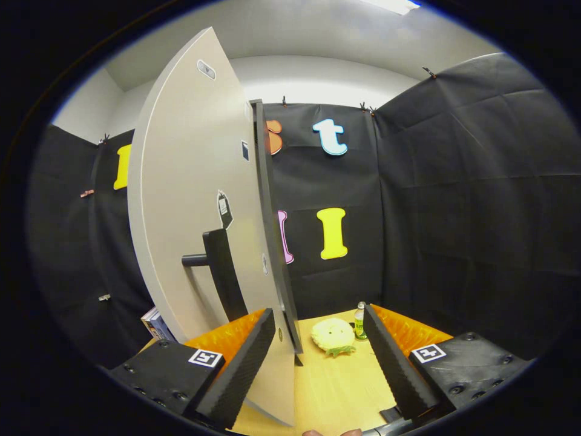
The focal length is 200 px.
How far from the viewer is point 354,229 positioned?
1.078 metres

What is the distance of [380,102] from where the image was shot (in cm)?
112.9

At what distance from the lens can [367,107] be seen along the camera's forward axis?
111.9cm

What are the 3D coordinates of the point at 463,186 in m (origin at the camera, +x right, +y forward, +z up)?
(0.675, 0.558, 0.158)

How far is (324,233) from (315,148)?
0.543 m

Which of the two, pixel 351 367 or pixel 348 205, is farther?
pixel 348 205

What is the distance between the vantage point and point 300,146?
1029 mm

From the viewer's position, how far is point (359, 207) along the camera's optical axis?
3.550ft

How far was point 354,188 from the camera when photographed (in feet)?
3.540

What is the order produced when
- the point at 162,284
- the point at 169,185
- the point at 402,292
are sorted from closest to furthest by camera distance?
the point at 162,284 → the point at 169,185 → the point at 402,292

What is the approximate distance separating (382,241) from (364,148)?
67.2 centimetres

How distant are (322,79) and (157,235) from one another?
5.036ft

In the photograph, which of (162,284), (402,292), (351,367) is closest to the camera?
(162,284)

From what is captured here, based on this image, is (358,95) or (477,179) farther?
(358,95)

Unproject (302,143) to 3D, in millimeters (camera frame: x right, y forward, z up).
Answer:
(55, 1032, 472)

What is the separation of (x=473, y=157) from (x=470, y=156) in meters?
0.016

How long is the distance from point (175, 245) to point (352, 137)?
3.966 ft

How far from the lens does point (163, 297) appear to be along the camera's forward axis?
3.98 inches

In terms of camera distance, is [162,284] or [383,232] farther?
[383,232]

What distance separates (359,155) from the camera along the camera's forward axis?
3.566ft

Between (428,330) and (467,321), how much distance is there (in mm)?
895

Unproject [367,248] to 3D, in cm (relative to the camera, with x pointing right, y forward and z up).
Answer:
(44.9, 108.7, -20.5)

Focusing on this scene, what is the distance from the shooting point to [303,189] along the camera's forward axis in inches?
40.62
